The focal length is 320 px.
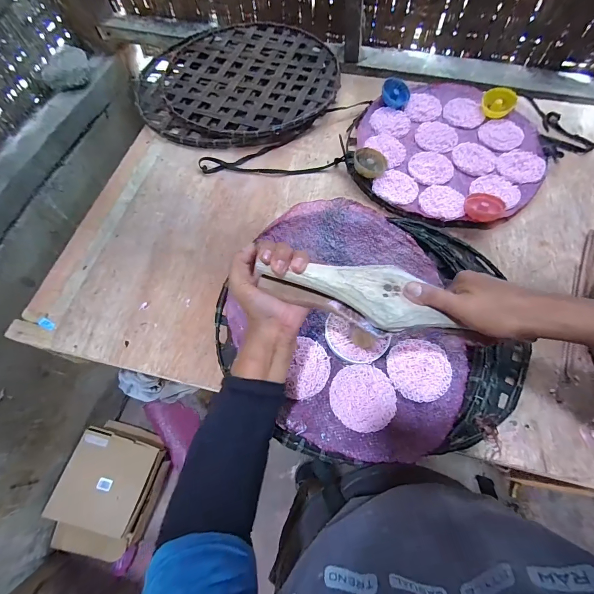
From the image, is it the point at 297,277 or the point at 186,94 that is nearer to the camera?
the point at 297,277

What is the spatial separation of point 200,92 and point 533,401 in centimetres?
80.0

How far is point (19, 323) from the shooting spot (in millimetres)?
467

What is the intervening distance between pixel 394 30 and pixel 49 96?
2.747 ft

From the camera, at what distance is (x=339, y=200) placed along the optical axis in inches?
19.92

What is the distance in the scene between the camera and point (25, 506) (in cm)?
89.3

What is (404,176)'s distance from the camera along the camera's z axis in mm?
569

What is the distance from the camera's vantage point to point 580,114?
0.641 meters

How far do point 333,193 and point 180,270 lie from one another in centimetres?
29.8

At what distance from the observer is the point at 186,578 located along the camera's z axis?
238 mm

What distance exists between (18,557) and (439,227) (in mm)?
1369

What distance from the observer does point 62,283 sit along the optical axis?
494mm

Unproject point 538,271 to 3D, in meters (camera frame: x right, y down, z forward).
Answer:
(0.390, -0.042, 0.511)

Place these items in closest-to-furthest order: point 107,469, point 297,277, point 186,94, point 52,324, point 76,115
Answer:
point 297,277 → point 52,324 → point 186,94 → point 76,115 → point 107,469

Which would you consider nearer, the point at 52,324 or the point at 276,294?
the point at 276,294

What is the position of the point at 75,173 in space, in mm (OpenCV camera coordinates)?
(-562, -315, 806)

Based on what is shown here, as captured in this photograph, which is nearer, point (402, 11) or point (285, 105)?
point (285, 105)

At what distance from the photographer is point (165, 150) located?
602mm

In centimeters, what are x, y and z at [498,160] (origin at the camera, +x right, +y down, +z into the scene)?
(37.1, -25.2, 58.2)

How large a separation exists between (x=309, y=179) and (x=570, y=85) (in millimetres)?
651

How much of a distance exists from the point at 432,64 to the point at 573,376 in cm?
71.4

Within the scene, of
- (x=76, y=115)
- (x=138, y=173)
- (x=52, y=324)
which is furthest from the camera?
(x=76, y=115)

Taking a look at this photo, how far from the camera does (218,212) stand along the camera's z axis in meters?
0.555
